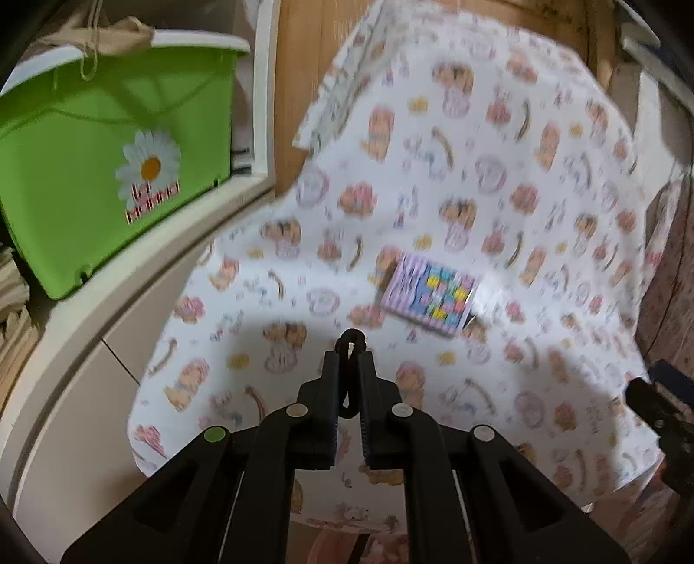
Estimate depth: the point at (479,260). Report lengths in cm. 24.8
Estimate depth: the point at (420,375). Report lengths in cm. 19.3
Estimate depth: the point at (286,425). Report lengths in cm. 6.7
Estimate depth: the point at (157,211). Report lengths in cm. 29.1
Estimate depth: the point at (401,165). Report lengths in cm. 20.7
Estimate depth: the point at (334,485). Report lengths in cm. 12.7
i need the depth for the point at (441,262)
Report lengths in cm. 25.3
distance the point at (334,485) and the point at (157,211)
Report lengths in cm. 37.7
